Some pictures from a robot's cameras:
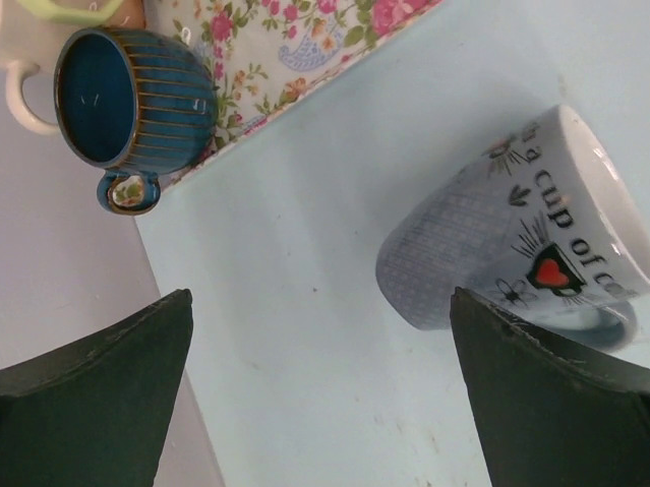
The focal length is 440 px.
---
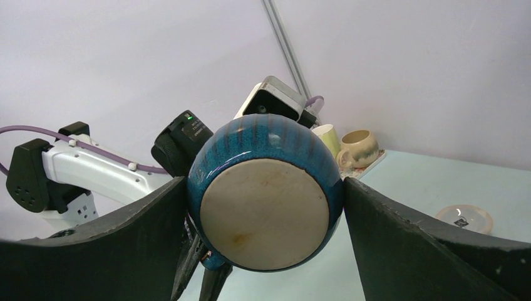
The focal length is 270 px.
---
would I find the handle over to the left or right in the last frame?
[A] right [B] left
A
